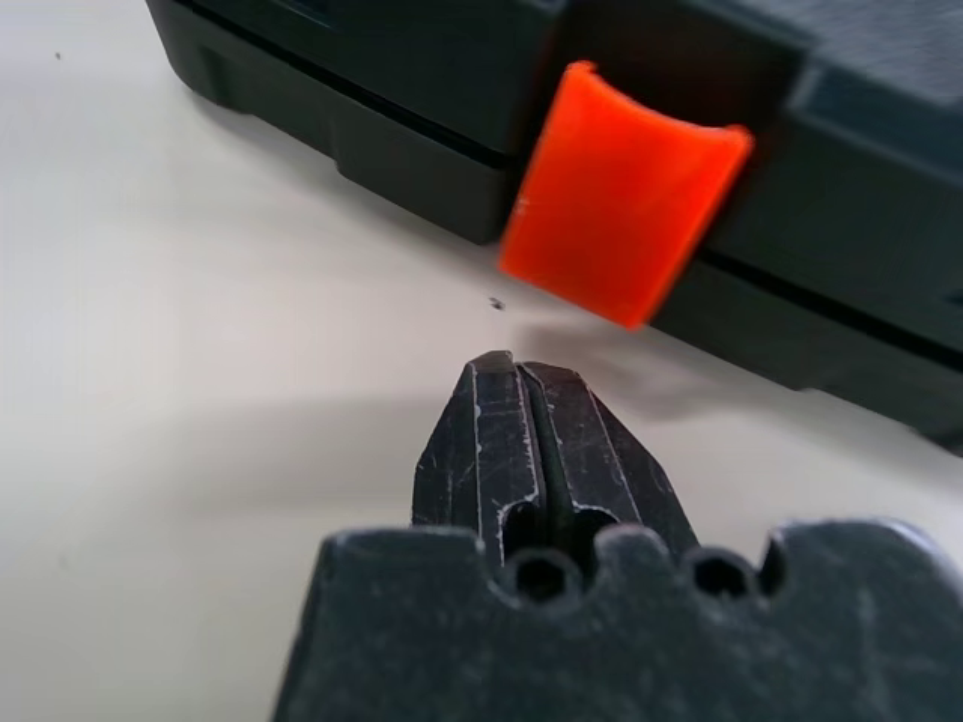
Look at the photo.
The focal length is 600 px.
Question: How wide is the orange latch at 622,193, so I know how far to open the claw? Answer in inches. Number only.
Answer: 1.2

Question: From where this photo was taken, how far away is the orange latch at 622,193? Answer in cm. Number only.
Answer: 9.6

